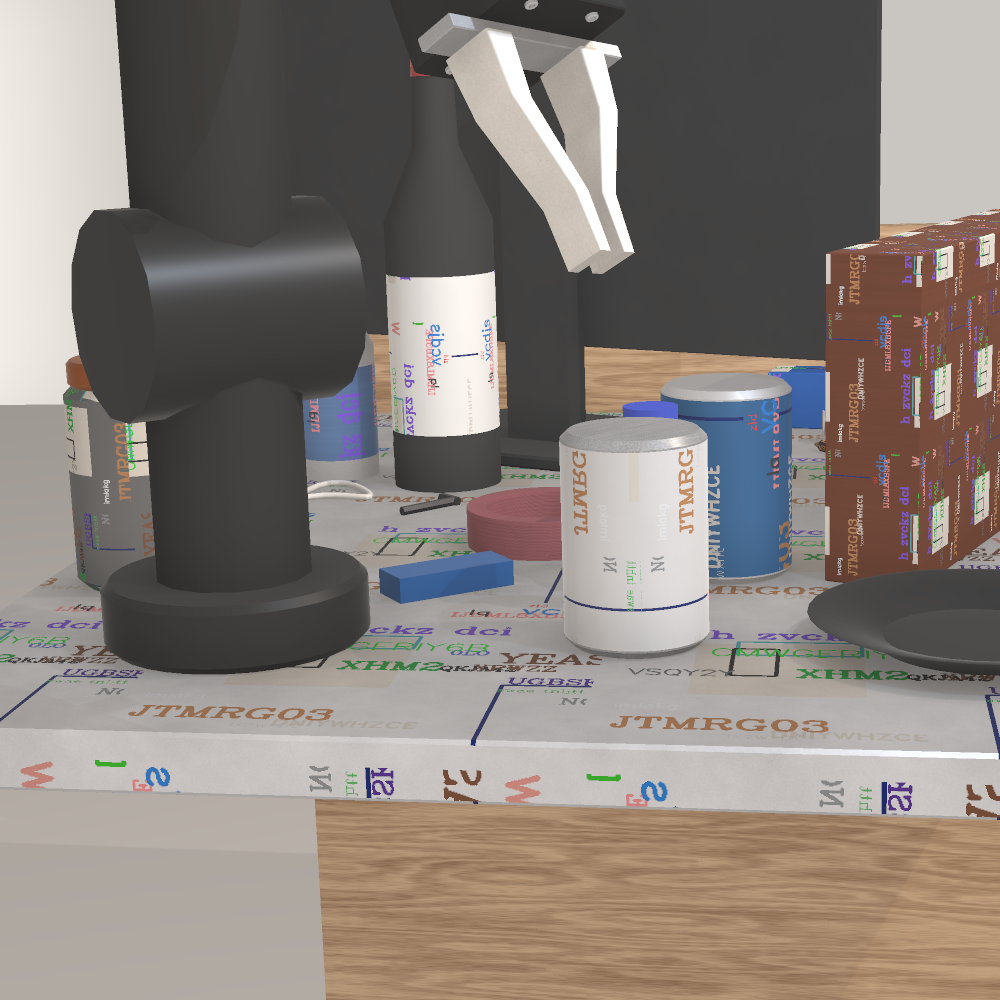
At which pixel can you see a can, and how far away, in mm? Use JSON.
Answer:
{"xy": [635, 536], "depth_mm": 951}

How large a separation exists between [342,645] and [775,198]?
545 mm

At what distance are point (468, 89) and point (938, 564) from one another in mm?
504

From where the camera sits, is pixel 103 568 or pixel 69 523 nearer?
pixel 103 568

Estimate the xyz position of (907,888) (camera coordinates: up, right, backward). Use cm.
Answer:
(-34.5, 36.2, -173.4)

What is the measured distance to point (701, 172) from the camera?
4.578ft

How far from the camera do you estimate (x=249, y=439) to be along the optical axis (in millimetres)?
970

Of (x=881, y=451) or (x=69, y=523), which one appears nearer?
(x=881, y=451)

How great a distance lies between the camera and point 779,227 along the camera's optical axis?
137.0 centimetres

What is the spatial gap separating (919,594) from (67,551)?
3.33m

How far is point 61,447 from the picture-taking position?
5.33 meters

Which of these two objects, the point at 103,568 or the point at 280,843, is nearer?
the point at 103,568

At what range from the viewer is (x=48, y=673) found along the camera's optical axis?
97.7 cm

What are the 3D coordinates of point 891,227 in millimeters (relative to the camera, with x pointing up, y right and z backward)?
(225, 323, -1611)

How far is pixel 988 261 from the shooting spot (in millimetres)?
1133

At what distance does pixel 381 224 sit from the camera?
156.0cm

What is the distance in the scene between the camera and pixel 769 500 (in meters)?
1.09

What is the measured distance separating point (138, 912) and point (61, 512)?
7.565ft
